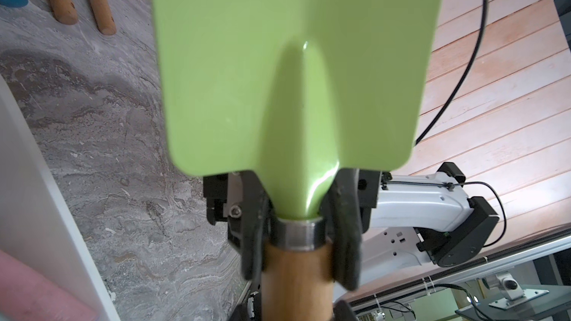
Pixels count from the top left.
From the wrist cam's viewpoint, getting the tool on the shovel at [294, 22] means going up.
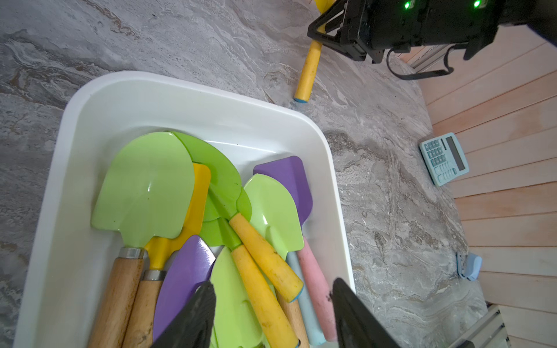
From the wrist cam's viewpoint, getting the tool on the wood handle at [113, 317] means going down.
